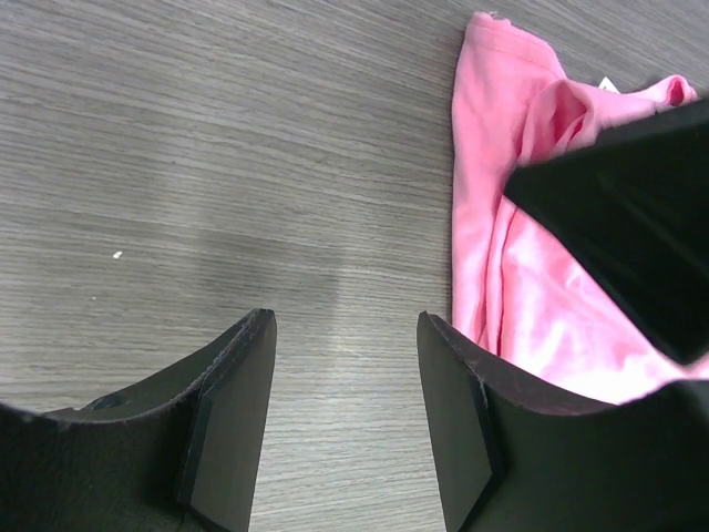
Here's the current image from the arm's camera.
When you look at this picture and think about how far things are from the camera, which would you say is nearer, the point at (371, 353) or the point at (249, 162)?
The point at (249, 162), by the look of it.
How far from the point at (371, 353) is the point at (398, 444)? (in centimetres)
Best guess: 5.5 centimeters.
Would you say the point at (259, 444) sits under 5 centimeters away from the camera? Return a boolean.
false
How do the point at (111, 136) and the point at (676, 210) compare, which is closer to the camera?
The point at (676, 210), by the look of it.
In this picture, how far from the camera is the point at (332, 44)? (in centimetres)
Depth: 20.3 centimeters.
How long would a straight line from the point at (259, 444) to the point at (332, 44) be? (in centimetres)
Looks like 17.5 centimeters.
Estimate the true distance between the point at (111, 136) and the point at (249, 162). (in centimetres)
About 5.4 centimeters apart.
